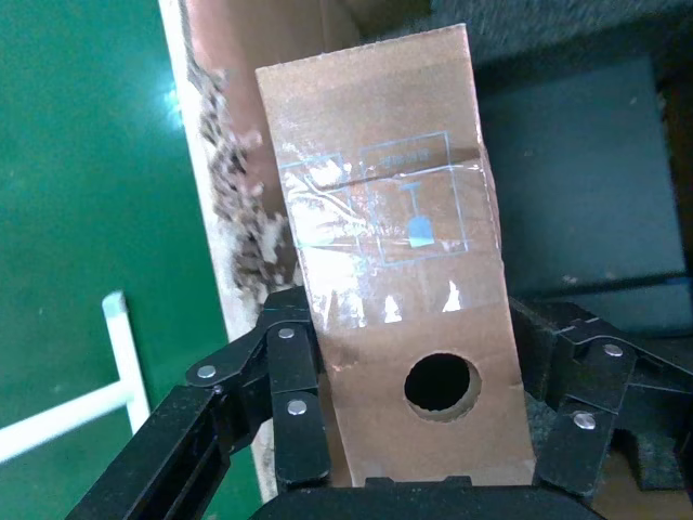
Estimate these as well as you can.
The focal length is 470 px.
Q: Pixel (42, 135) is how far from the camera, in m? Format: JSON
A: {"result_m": 0.381}
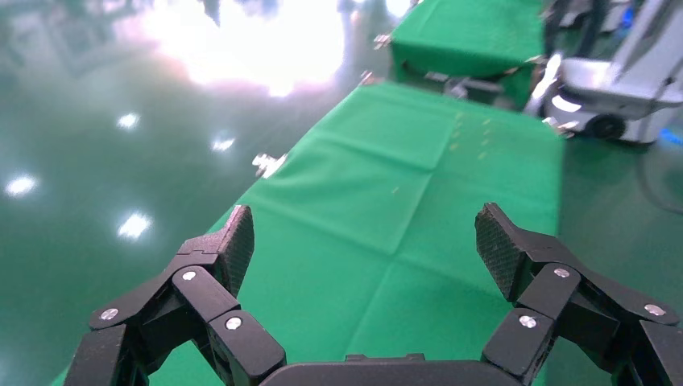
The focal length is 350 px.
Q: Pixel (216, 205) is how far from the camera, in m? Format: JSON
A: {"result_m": 1.638}
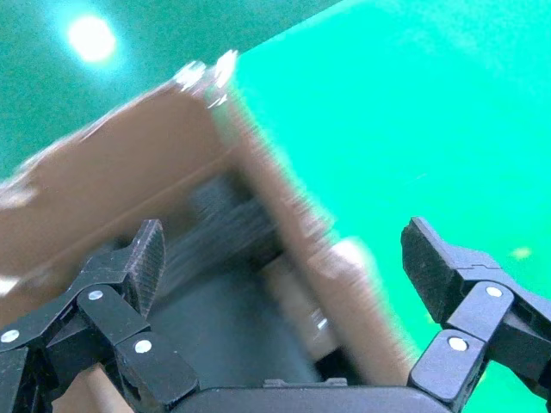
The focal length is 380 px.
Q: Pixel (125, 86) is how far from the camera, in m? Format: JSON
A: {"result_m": 0.444}
